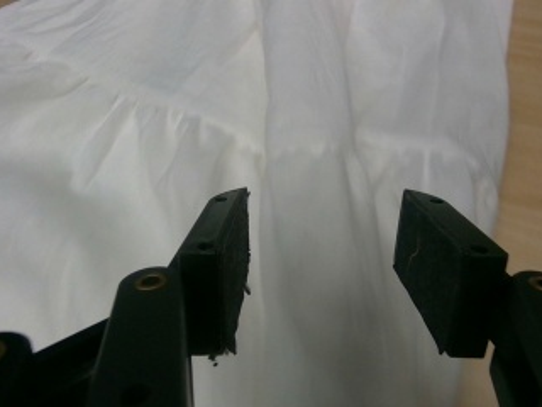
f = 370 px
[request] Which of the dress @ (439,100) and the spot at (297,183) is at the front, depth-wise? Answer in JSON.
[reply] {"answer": "spot at (297,183)"}
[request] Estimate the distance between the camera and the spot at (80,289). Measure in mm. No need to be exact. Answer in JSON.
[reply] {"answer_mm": 169}
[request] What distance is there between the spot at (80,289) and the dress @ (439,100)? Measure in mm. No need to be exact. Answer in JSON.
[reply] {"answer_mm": 222}
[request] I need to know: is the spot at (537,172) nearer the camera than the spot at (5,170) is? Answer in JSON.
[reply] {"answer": true}
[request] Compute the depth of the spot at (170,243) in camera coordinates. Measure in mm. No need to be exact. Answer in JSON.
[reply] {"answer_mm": 176}
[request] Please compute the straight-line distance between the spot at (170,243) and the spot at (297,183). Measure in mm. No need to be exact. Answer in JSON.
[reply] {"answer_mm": 67}
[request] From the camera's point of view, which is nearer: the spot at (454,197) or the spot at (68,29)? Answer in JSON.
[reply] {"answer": "spot at (454,197)"}
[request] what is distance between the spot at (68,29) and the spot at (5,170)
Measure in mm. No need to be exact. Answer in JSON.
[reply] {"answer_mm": 147}
